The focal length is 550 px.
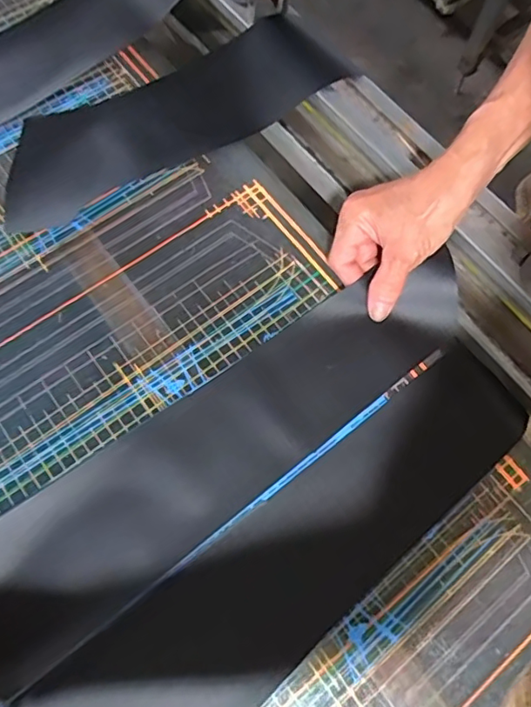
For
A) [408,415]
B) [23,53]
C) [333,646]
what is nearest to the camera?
[333,646]

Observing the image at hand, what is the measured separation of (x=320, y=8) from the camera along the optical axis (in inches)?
59.58

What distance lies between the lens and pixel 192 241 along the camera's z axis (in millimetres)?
472

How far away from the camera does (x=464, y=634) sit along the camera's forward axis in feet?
1.227

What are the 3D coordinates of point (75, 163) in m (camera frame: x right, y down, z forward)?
(-0.172, -0.174, 0.501)

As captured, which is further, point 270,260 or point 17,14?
point 17,14

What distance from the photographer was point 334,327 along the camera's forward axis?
44.0 centimetres

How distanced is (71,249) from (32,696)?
32.1cm

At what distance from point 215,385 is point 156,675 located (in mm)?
194

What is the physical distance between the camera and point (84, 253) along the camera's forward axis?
467 mm

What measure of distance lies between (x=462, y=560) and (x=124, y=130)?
45.7 cm

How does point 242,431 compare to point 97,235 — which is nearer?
point 242,431

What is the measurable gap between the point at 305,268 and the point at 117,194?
0.586 ft

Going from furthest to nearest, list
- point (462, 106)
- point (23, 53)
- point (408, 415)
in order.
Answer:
point (462, 106), point (23, 53), point (408, 415)

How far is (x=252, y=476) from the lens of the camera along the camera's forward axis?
15.94 inches

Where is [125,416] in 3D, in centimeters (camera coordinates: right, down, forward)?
(-10.4, 4.6, 42.1)

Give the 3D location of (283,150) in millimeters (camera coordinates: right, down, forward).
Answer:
(17, -193, 514)

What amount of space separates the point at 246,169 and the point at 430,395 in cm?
25.5

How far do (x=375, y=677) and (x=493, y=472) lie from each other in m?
0.162

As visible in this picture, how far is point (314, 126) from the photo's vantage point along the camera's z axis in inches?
19.86

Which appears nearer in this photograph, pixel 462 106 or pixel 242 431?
pixel 242 431

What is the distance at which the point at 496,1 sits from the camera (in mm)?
1198

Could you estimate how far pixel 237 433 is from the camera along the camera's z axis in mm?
414
